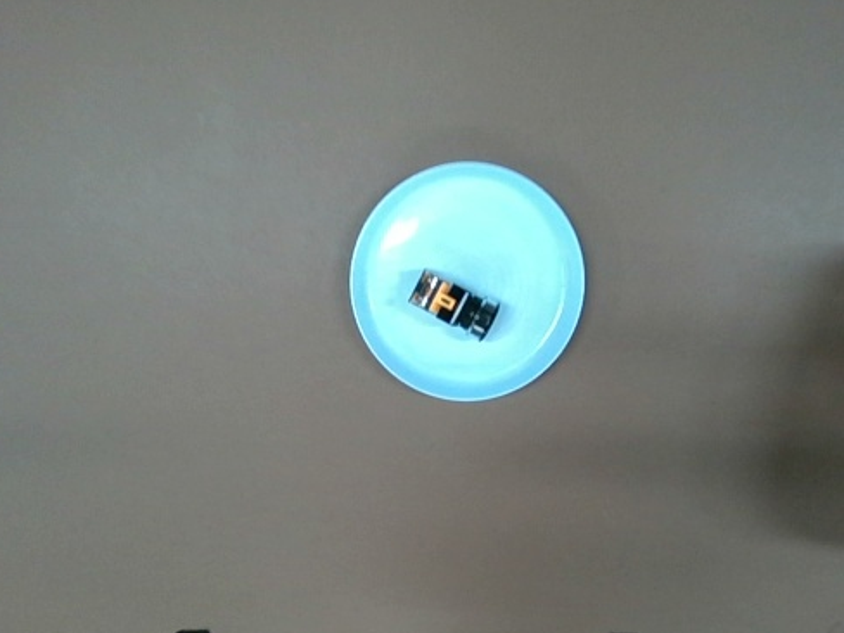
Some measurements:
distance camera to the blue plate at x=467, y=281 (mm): 545
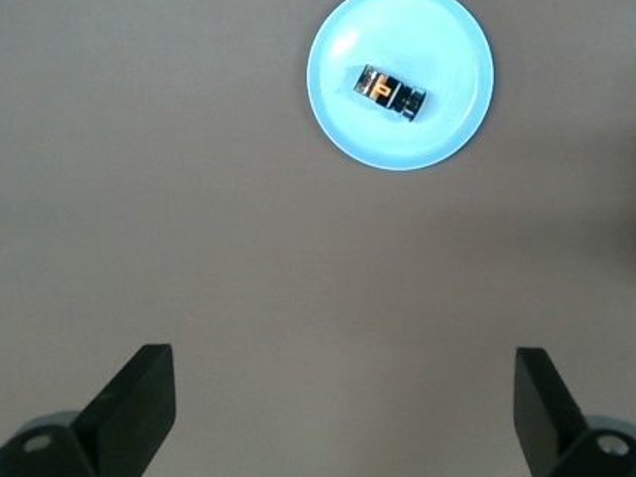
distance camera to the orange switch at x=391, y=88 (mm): 562
